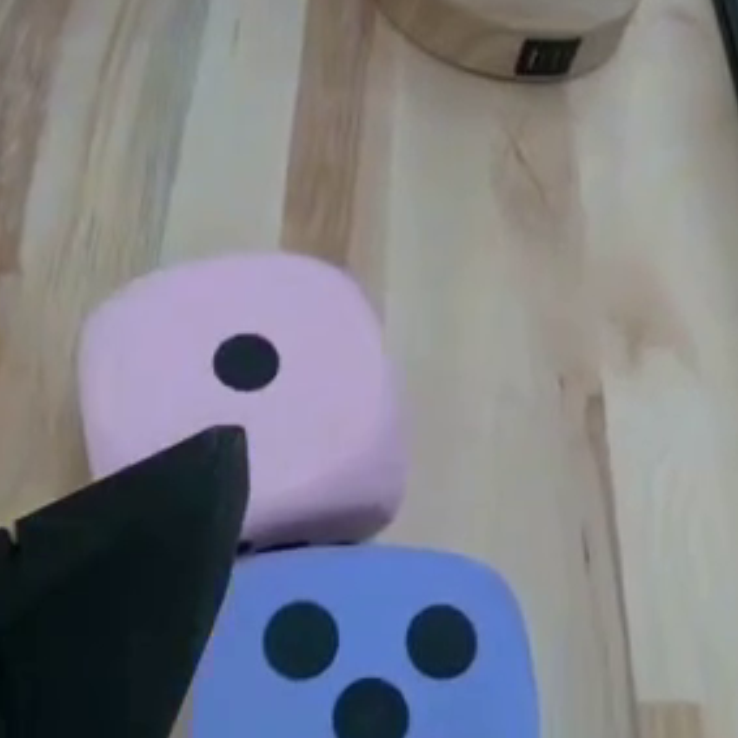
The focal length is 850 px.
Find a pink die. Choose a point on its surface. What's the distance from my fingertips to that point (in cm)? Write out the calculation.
Where the fingertips would meet: pixel (550, 458), depth ≈ 10.9 cm
Pink die: pixel (236, 340), depth ≈ 22.6 cm
Ahead = object depth − fingertip depth = 22.6 − 10.9 = 11.7 cm
Right of the fingertips ≈ -7.2 cm
Down from the fingertips ≈ -1.1 cm
Straight-line distance = √(ahead² + right² + down²) = √(11.7² + (-7.2)² + (-1.1)²) = 13.8 cm
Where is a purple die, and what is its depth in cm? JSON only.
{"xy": [363, 687], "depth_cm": 19.0}
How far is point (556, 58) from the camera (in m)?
0.404
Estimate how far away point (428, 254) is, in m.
0.351
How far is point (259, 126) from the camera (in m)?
0.364
